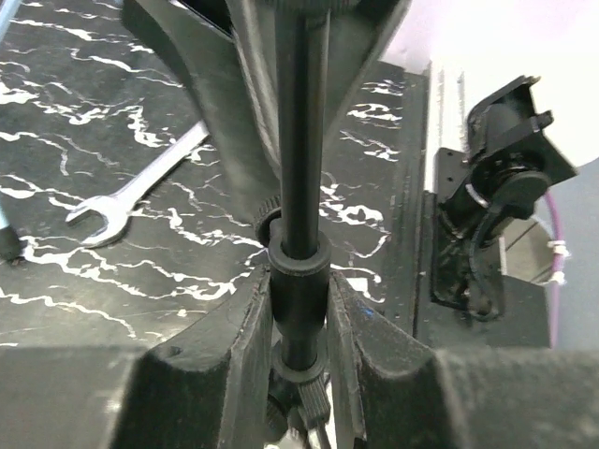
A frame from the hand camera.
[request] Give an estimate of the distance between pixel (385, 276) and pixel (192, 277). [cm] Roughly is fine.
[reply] Around 17 centimeters
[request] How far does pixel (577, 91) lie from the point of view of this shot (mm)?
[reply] Around 275 millimeters
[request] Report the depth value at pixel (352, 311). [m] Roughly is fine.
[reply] Around 0.10 meters
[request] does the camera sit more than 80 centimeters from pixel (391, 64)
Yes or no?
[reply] No
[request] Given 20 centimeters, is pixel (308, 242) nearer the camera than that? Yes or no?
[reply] Yes
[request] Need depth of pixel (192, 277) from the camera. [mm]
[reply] Around 343 millimeters
